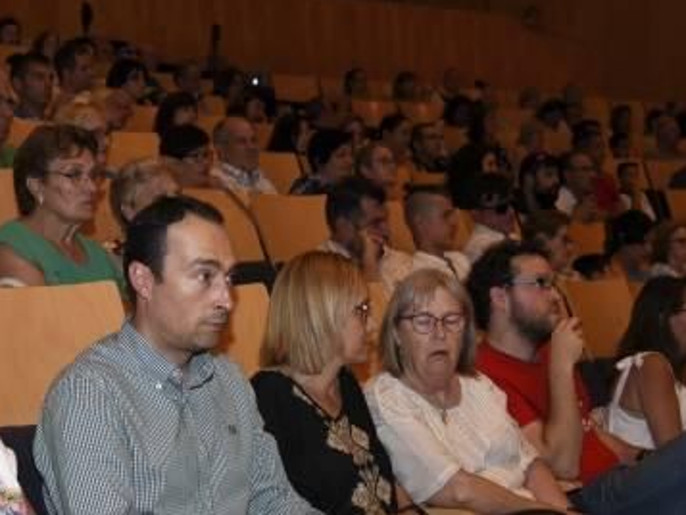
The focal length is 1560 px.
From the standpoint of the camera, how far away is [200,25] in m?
9.50

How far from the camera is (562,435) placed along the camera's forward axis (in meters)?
3.03

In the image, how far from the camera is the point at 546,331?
320cm

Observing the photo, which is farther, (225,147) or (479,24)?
(479,24)

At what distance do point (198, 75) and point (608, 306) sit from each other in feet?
11.4

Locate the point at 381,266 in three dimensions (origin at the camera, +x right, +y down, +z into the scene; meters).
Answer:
(0.10, 0.02, 4.00)

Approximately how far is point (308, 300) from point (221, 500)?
40 cm

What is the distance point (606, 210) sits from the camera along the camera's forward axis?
6389 millimetres

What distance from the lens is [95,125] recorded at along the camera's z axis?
379cm

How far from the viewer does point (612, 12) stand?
38.1 ft

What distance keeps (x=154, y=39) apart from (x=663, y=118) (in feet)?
10.1

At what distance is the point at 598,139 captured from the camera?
7130mm

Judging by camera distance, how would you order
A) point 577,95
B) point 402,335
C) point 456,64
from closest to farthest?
1. point 402,335
2. point 577,95
3. point 456,64

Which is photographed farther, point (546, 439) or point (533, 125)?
point (533, 125)

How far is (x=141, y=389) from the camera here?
2.11 meters

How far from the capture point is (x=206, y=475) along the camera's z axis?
2.16 metres

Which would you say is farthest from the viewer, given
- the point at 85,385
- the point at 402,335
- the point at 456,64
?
the point at 456,64

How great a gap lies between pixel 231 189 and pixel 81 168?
1.28 m

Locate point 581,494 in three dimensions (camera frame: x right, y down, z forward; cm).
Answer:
(47, 46, 306)

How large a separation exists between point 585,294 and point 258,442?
75.7 inches

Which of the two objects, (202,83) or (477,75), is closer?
(202,83)

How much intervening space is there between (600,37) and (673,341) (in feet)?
27.7

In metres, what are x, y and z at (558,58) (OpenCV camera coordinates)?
(1.56, -1.44, 11.51)
